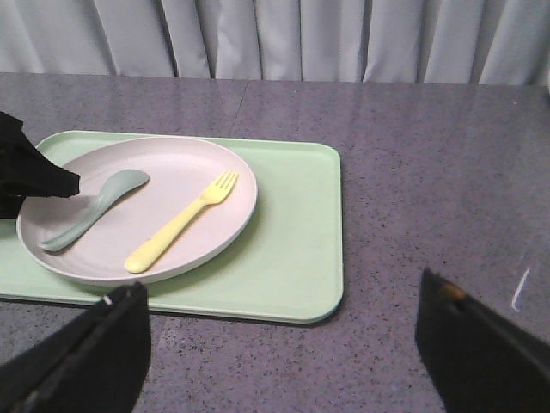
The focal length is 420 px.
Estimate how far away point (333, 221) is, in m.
0.431
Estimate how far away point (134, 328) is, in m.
0.105
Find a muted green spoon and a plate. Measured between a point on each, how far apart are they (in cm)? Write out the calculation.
Muted green spoon: pixel (126, 180), depth ≈ 46.4 cm
Plate: pixel (180, 163), depth ≈ 50.5 cm
Gap across the image ≈ 5.4 cm
Depth gap = 50.5 - 46.4 = 4.1 cm
Total distance = √(gap across the image² + depth gap²) = √(5.4² + 4.1²) = 6.8 cm
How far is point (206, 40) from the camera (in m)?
0.722
